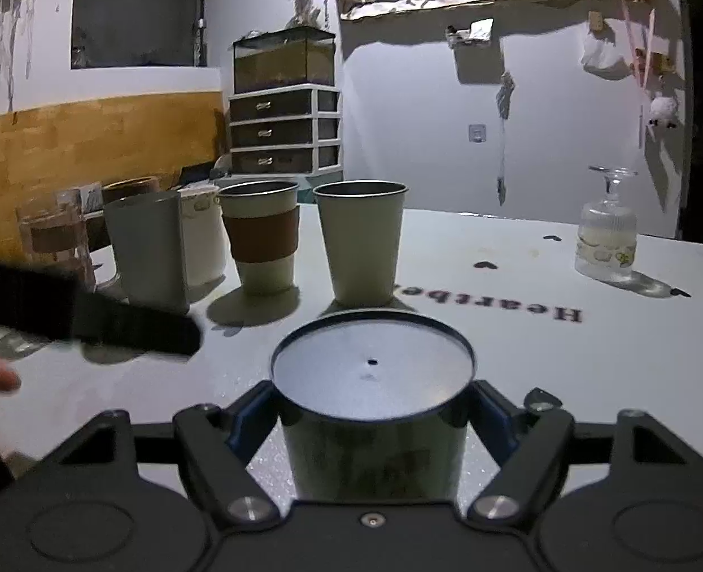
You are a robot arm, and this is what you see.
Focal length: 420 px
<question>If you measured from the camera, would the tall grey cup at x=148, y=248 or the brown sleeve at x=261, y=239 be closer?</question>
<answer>the tall grey cup</answer>
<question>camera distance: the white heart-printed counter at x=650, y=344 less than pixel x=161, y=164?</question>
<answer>yes</answer>
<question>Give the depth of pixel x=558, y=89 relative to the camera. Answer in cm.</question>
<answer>approximately 99.6 centimeters</answer>
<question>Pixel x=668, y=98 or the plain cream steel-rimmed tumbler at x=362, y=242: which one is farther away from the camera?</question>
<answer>pixel x=668, y=98</answer>
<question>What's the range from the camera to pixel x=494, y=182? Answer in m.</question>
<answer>approximately 1.190 meters</answer>
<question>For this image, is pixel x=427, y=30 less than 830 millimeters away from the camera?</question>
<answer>no</answer>
